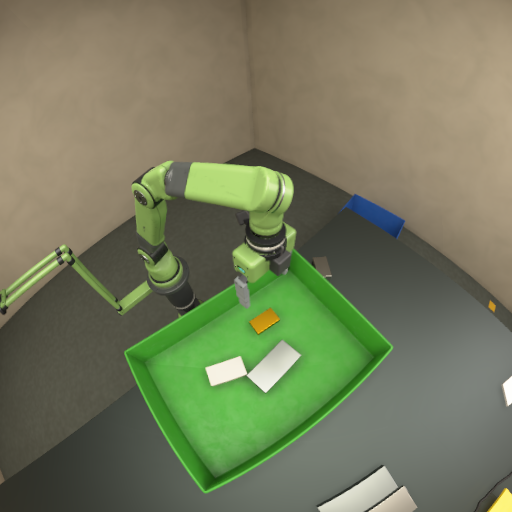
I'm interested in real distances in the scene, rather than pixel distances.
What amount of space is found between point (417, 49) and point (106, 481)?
3019 millimetres

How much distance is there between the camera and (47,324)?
1664 mm

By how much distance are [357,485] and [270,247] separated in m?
0.817

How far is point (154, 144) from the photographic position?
215.9 cm

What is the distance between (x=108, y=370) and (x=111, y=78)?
2439mm

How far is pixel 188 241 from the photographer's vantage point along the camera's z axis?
7.189ft

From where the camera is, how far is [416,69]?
44.60 inches

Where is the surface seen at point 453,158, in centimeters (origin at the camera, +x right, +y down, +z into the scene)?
(161.6, -79.8, 136.4)

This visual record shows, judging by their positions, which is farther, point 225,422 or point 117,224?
point 117,224

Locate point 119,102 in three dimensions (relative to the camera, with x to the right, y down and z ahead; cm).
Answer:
(-124.5, -140.0, 161.0)

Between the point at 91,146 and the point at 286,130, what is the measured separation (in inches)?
85.20

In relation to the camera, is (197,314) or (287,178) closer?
(287,178)

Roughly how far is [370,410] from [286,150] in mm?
2884

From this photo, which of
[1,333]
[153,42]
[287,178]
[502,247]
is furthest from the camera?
[1,333]

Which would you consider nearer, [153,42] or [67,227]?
[153,42]

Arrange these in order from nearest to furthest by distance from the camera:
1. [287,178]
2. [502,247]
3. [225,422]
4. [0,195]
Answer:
[287,178], [225,422], [0,195], [502,247]

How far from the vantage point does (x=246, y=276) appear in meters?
0.385

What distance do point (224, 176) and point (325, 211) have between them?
2194 mm

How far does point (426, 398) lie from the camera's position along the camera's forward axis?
0.623m

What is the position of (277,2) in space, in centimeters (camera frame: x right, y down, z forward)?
(21.4, -252.7, 140.1)

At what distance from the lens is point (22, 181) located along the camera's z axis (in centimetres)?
130.0

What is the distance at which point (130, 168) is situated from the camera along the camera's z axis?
6.962 feet

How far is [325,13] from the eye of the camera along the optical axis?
1251 millimetres
